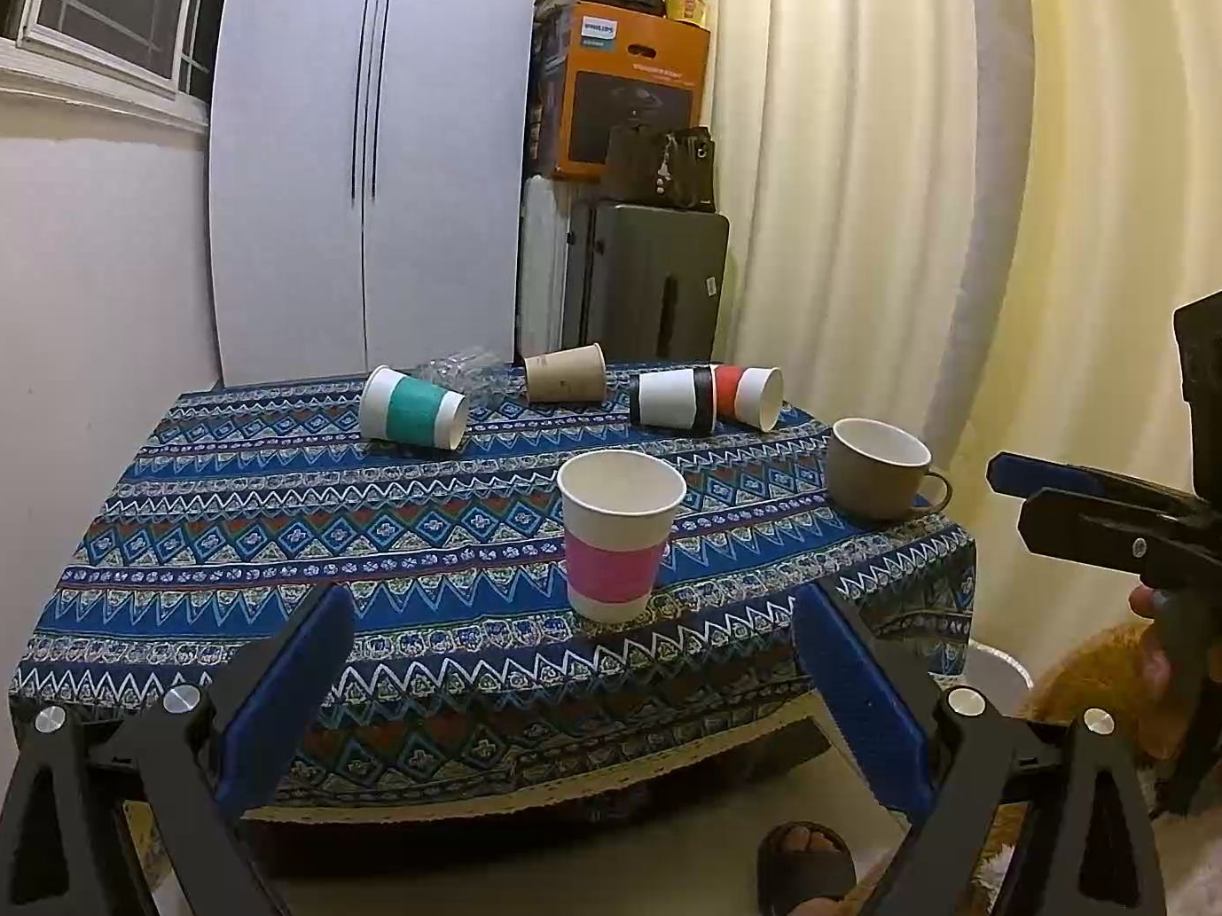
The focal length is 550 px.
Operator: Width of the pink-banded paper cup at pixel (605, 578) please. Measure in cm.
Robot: I'd put it at 6.1 cm.
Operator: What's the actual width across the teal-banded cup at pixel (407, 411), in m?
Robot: roughly 0.062 m
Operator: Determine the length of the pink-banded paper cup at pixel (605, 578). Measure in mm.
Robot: 107 mm end to end.
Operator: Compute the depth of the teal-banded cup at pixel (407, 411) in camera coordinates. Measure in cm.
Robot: About 49.0 cm.
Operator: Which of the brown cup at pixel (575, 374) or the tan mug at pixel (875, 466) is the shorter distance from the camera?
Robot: The tan mug is in front.
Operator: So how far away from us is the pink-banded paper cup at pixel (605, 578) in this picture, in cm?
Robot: It's 31.2 cm away.
